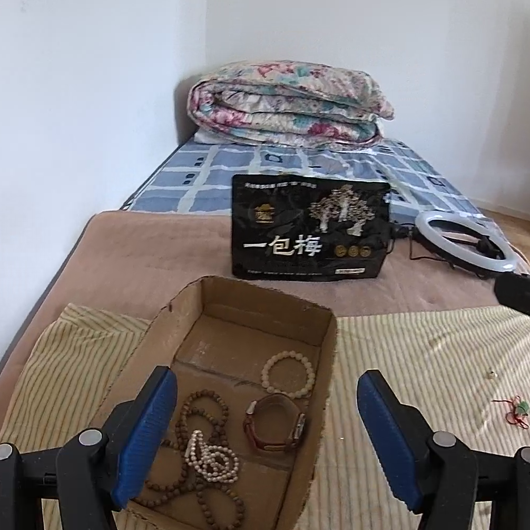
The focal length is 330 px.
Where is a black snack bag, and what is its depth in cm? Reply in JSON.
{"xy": [293, 227], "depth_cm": 45.4}
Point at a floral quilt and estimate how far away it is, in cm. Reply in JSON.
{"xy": [249, 103], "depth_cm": 100.3}
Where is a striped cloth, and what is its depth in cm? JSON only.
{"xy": [352, 507], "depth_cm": 23.7}
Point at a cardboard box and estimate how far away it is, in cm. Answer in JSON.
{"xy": [220, 329], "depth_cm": 38.6}
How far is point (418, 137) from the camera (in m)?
1.483
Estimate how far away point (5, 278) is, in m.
0.336
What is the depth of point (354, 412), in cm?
31.5
